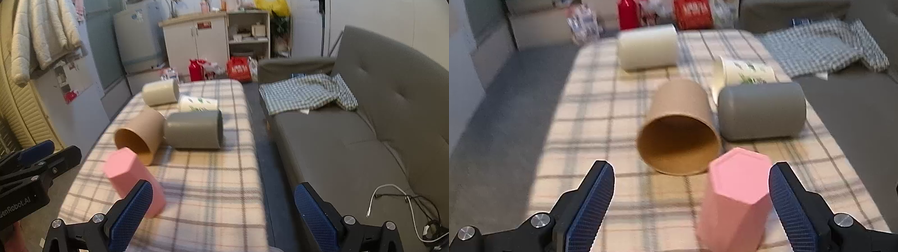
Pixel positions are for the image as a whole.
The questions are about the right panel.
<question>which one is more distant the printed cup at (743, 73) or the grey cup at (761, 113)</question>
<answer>printed cup</answer>
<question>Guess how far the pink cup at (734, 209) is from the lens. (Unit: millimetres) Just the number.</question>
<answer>180</answer>
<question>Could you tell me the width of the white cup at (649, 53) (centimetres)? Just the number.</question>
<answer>7.5</answer>
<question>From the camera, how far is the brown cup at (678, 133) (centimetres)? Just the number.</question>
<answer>35.8</answer>
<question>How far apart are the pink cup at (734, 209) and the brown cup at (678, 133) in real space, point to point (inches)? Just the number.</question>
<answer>7.3</answer>
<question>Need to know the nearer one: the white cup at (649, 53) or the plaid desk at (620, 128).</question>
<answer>plaid desk</answer>
